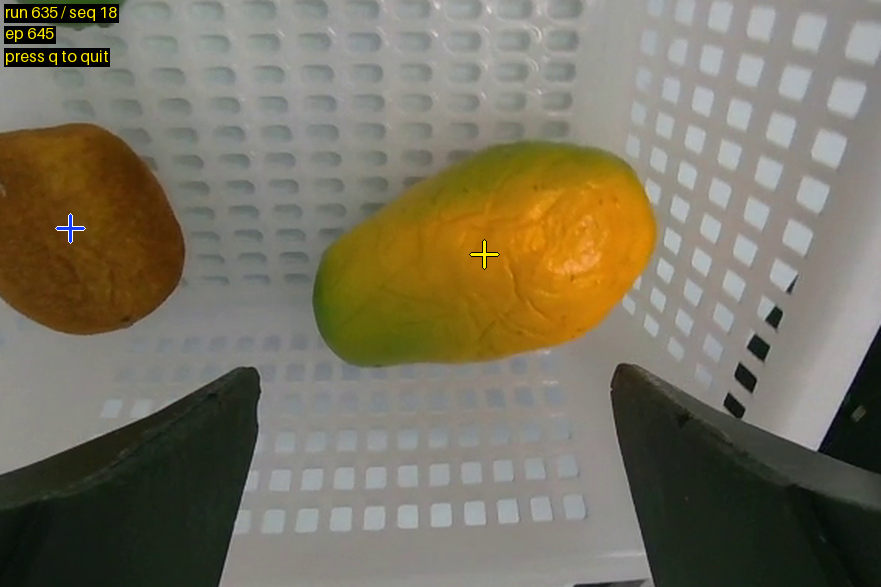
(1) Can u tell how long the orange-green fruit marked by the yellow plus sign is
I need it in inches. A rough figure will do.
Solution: I'd put the orange-green fruit marked by the yellow plus sign at 4 inches.
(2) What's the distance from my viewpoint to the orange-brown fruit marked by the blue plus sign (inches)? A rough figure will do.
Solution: Approximately 7 inches.
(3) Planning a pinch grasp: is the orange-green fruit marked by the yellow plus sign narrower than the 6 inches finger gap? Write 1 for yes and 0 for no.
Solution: 1
